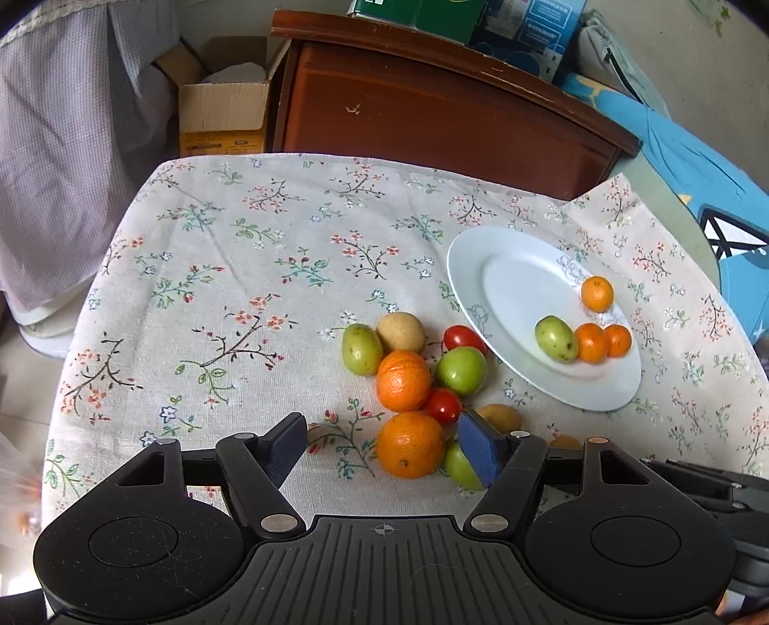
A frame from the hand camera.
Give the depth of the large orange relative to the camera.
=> ~153 mm
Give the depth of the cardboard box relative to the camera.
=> ~373 mm
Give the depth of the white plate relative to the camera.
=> ~299 mm
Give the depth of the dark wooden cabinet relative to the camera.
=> ~325 mm
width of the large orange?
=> ~33 mm
